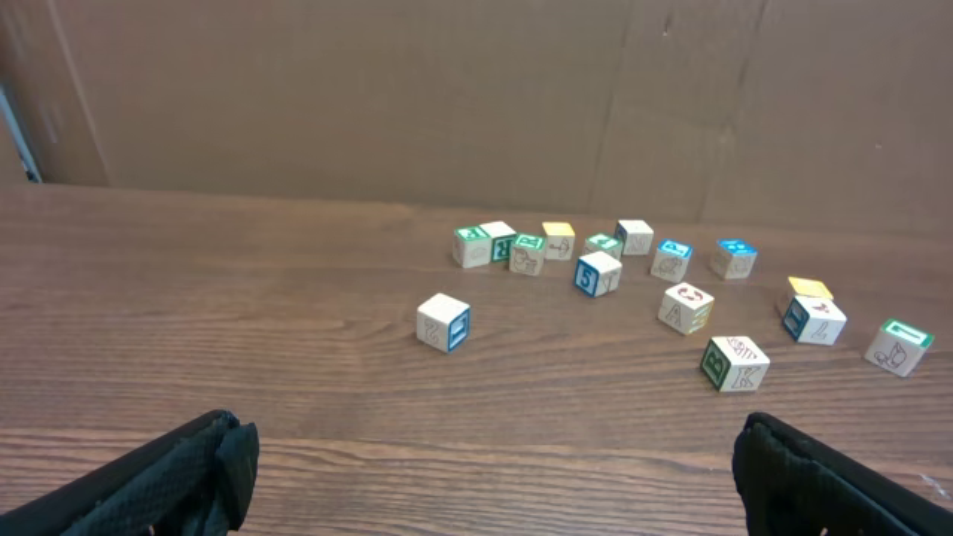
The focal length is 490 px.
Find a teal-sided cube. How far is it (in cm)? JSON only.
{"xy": [501, 233], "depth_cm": 48.9}
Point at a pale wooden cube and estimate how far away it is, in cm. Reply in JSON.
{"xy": [901, 343], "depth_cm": 37.8}
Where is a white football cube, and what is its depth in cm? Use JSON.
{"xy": [633, 231], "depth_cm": 51.9}
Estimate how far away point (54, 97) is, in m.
0.575
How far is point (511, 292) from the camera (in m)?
0.454
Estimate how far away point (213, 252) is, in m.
0.482
